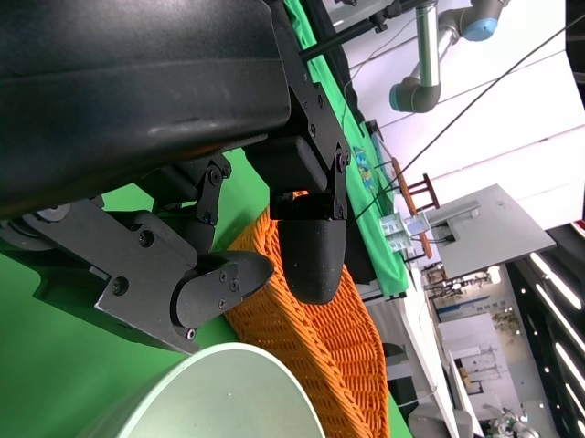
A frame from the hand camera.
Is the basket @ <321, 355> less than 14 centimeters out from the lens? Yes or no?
no
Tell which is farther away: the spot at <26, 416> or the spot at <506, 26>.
the spot at <506, 26>
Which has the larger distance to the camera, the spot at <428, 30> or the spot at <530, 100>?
the spot at <530, 100>
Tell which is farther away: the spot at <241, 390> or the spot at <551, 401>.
the spot at <551, 401>
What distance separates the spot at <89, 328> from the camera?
22.3 centimeters
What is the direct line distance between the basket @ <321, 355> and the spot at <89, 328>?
17.7 centimeters
